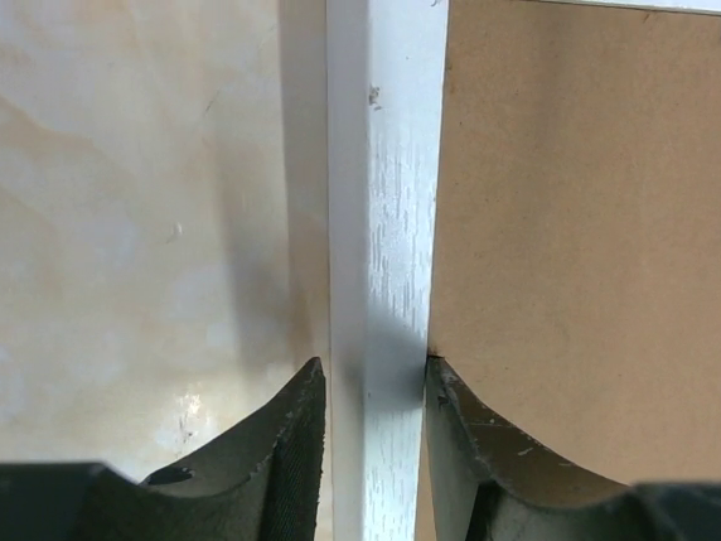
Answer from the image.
Q1. How much approach distance remains between the fingertips and the white moulding at 383,32?
A1. The white moulding at 383,32: 3.1 cm.

